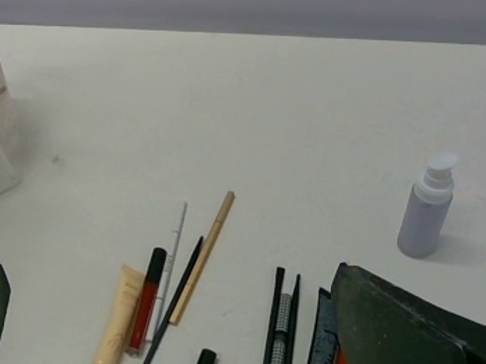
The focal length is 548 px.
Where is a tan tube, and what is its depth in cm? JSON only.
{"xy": [115, 333], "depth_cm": 45.7}
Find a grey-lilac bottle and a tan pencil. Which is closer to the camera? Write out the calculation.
Grey-lilac bottle: at (427, 209), depth ≈ 42.9 cm
Tan pencil: at (202, 255), depth ≈ 50.4 cm
Comparison: 42.9 < 50.4
Closer to the camera: grey-lilac bottle
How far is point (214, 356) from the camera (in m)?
0.438
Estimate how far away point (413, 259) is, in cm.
47.4
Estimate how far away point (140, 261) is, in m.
0.516
